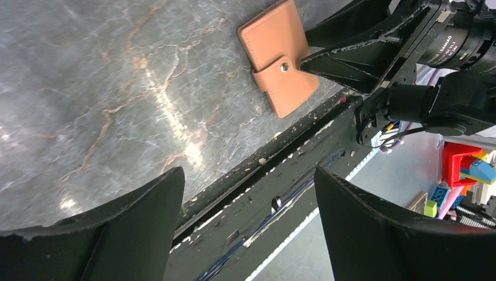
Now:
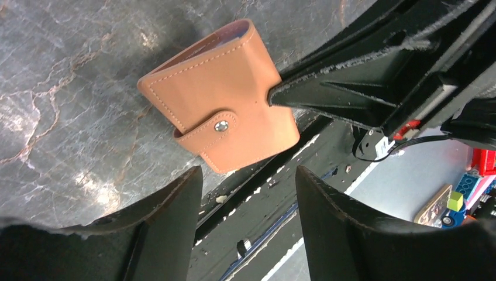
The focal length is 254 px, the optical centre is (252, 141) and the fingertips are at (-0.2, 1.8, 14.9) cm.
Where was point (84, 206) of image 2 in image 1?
[186, 136]
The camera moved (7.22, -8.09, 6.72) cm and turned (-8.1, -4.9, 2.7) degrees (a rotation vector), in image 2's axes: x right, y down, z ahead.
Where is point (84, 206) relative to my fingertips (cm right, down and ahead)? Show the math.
In image 1: (186, 136)
Lens distortion: small
With the camera's turn undone = (186, 136) rotated by (8.1, 4.9, -2.7) degrees = (207, 103)
Disparity in x = 207 − 84 = 123 px
Pixels from centre = 207 − 252 = -45 px
Depth = (focal length × move right − pixels from centre × move ahead) / disparity = (254 × 7.22 − (-45) × 6.72) / 123 = (1833.88 − (-302.4)) / 123 = 2136.28 / 123 = 17.4 cm
Right of the camera ≈ -11.7 cm
Down from the camera ≈ 4.5 cm
From the fingertips = (right, down, depth) − fingertips = (-11.7, 4.5, 17.4) − (-0.2, 1.8, 14.9) = (-11.5, 2.7, 2.5) cm
Between the fingers? no
